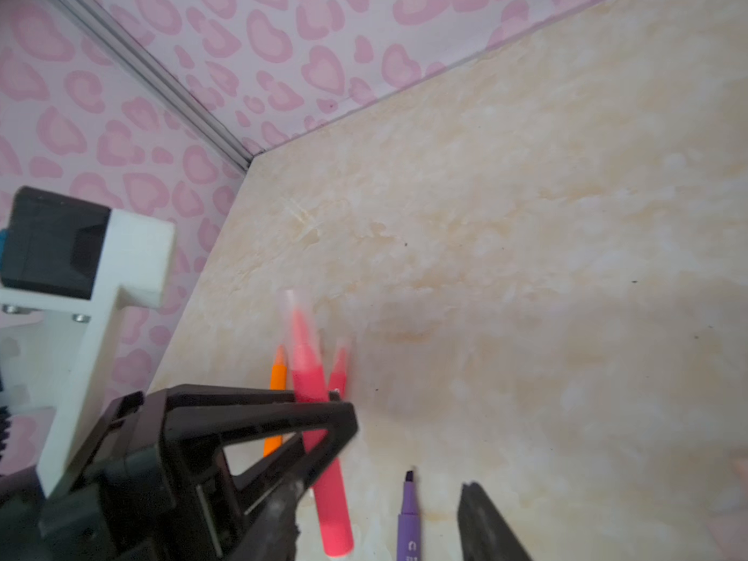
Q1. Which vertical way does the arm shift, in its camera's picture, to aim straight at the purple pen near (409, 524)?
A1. Down.

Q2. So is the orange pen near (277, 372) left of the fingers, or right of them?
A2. Left.

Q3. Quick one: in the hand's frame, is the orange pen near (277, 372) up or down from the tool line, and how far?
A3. 15.4 centimeters down.

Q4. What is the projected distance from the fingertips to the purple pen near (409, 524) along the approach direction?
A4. 9.2 centimeters.

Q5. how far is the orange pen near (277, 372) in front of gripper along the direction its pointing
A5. 25.4 centimeters.

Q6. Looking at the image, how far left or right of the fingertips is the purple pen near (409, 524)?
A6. 2.5 centimeters right.

